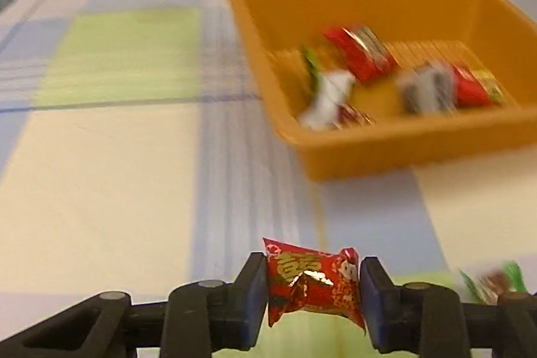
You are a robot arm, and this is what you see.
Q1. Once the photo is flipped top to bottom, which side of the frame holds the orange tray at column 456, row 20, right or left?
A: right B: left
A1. A

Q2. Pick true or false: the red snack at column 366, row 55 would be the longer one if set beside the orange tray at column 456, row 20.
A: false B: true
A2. A

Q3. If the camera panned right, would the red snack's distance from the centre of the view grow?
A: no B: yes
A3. A

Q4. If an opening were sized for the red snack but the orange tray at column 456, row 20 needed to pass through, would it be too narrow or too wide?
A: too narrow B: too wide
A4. A

